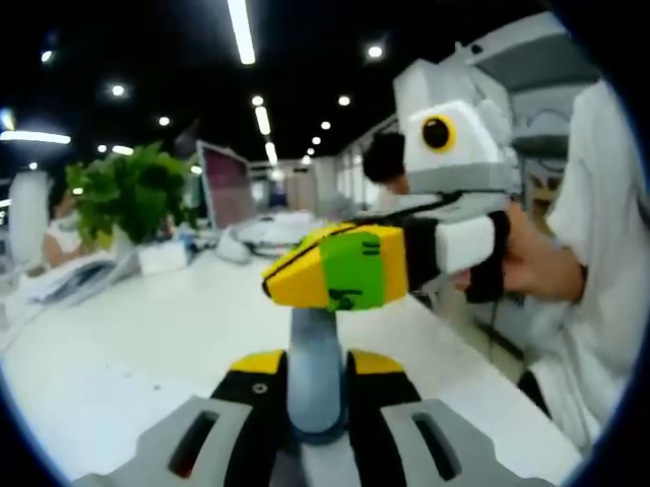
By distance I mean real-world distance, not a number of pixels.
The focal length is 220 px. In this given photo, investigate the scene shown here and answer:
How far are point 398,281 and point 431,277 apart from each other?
17 mm

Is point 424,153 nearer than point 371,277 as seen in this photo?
No

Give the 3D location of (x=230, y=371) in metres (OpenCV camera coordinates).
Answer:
(-0.041, 0.052, 0.078)

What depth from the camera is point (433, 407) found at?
5.3 cm

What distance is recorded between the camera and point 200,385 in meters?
0.103

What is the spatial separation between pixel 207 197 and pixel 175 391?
0.431 metres

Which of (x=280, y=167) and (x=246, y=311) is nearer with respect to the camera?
(x=246, y=311)

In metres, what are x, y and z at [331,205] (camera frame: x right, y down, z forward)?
(0.233, -1.382, 6.313)

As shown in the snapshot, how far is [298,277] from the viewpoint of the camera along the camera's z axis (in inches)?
2.85

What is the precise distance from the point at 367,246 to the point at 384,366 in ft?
0.192

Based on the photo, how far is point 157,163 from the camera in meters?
0.316

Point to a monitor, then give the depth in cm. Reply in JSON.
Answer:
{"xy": [229, 183], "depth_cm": 55.4}

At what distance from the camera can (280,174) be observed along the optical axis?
615.5 centimetres

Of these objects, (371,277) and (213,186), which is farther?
(213,186)

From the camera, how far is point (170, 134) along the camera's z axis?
10.824 ft

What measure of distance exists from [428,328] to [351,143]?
20.137ft

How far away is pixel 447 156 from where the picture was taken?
0.387 feet

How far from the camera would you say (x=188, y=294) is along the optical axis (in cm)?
23.7
